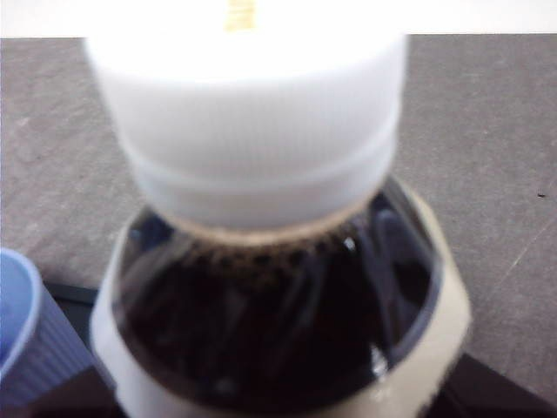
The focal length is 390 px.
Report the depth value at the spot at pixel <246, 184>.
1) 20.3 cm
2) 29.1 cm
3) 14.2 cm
1) 20.3 cm
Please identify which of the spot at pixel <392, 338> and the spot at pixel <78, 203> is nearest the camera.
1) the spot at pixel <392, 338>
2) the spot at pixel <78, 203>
1) the spot at pixel <392, 338>
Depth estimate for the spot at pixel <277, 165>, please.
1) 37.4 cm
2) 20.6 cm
2) 20.6 cm
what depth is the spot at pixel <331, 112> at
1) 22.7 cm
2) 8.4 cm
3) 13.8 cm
1) 22.7 cm
